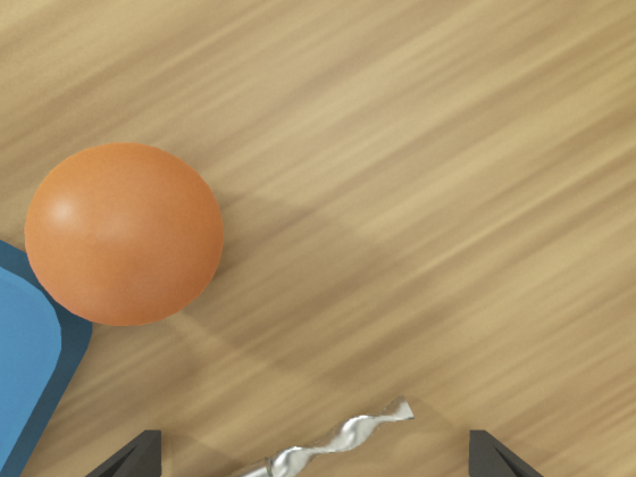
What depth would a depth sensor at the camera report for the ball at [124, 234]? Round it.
4 in.

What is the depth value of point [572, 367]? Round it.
5 in.

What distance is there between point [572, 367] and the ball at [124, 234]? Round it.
5 in.

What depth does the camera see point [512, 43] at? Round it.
5 in.

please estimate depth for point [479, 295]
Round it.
5 in.

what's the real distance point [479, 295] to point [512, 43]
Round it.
3 in.

